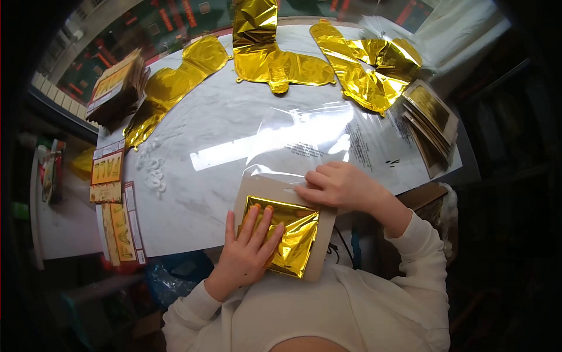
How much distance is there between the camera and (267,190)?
34.9 centimetres

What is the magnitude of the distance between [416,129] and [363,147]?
193 millimetres

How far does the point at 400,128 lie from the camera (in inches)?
15.38

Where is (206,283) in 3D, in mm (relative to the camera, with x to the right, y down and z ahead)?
(-156, 187, 289)

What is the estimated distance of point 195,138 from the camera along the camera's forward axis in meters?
0.350

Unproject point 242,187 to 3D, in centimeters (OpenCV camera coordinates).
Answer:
(-8.8, 0.1, 34.7)

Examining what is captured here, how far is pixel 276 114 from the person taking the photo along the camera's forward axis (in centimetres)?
36.9

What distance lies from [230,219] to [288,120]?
0.773 ft

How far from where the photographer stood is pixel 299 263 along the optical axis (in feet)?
0.955

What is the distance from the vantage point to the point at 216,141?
0.356m

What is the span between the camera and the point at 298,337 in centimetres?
19.4

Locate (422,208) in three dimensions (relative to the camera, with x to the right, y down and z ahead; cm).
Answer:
(68.5, 10.9, 71.7)

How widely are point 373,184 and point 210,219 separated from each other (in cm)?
30.9

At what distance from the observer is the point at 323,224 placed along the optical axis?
320mm

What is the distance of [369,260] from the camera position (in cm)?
94.3
